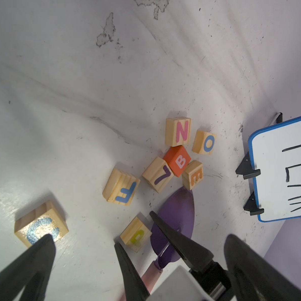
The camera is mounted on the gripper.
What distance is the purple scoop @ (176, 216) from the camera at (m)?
0.235m.
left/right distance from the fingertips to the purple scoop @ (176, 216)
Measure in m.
Right 0.047m.
